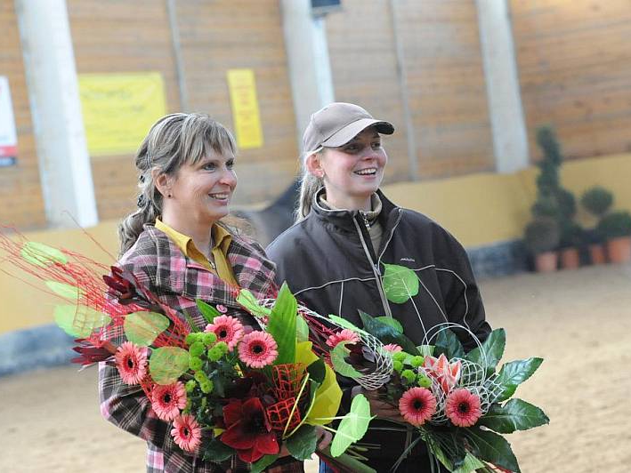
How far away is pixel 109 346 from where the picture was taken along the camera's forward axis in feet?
6.74

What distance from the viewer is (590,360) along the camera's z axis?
7.54 m

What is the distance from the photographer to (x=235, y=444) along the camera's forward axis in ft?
6.56

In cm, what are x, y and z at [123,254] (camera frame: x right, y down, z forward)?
(-47, 4, 239)

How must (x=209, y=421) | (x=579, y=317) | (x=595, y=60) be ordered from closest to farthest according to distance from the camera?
(x=209, y=421)
(x=579, y=317)
(x=595, y=60)

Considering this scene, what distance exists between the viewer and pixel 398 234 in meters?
2.68

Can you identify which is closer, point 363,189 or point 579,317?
point 363,189

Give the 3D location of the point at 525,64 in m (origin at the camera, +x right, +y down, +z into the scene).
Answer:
(3.56, -2.92, 16.74)

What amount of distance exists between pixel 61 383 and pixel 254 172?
4.78 m

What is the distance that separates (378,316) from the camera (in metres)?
2.53

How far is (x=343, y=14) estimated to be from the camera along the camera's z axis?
14537mm

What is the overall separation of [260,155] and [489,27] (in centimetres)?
560

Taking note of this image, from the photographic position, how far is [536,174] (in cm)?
1641

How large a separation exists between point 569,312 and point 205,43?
5.82 m

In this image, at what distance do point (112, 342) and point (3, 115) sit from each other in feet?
30.4

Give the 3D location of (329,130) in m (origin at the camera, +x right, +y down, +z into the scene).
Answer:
(0.04, -0.30, 2.75)

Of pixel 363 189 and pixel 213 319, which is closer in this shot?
pixel 213 319

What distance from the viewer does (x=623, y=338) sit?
8256 mm

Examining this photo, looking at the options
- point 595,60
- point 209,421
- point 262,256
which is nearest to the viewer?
point 209,421

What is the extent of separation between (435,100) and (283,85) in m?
3.15

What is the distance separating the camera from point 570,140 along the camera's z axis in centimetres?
1652

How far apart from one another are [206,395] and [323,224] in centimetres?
83

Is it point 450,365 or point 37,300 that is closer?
point 450,365
